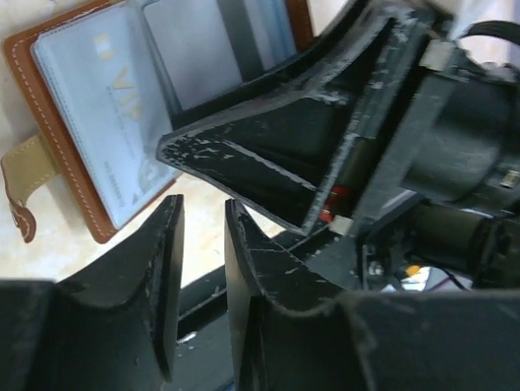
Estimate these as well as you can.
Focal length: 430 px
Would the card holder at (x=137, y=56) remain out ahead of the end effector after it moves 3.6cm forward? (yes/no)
Yes.
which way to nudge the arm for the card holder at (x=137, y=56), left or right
Left.
